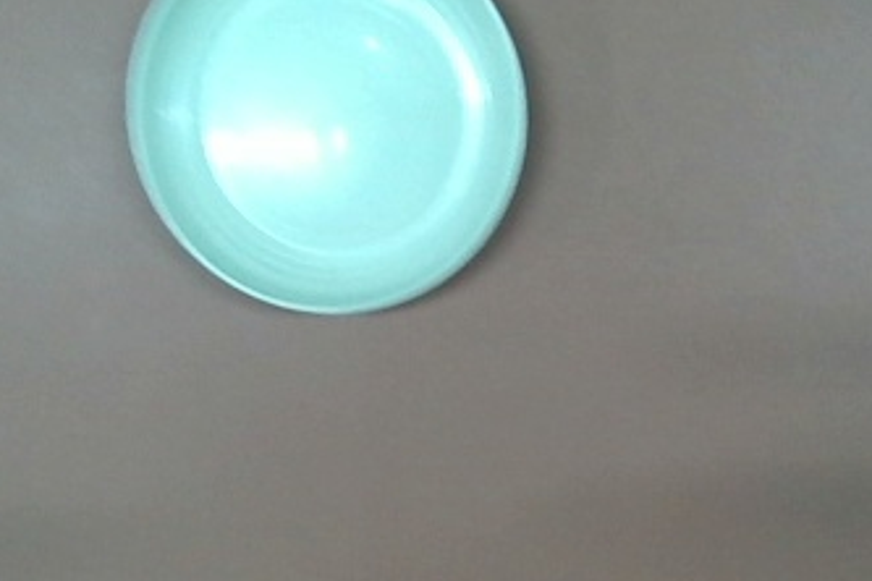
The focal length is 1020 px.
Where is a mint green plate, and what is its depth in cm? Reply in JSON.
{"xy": [323, 71], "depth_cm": 52.7}
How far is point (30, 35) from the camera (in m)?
0.529
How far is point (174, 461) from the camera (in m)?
0.571
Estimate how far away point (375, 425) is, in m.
0.567
